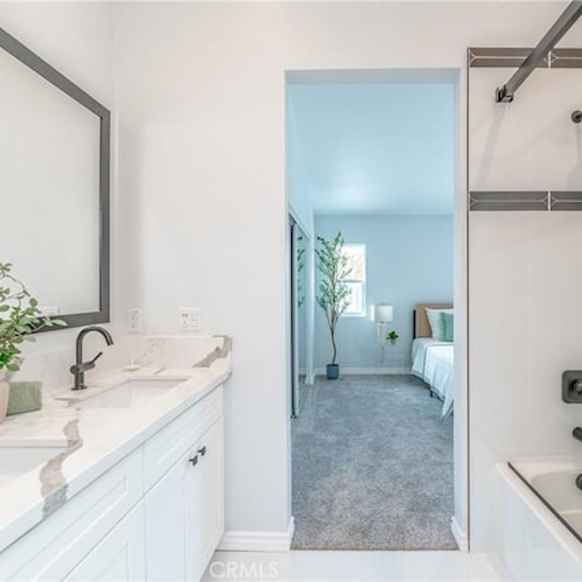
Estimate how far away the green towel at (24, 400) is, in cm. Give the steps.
Edges: (8, 398), (42, 398)
True span ≈ 10.7 cm
Span in the image = 42 - 8 = 34 px
Focal length ≈ 370 px
Distance from the camera = focal length · true span / span in the image = 370 · 10.7 / 34 = 116.4 cm
